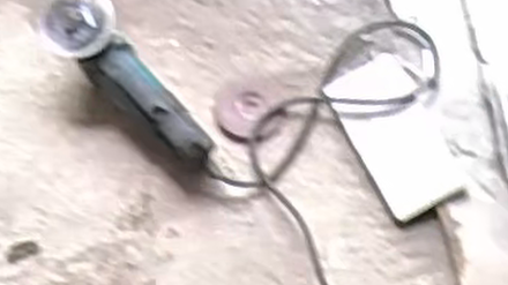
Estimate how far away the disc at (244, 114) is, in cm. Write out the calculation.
Edges: (215, 98), (283, 98)
Physical span ≈ 9.6 cm
Span in the image = 283 - 215 = 68 px
Focal length ≈ 920 px
Distance = focal length · physical span / span in the image = 920 · 9.6 / 68 = 129.9 cm
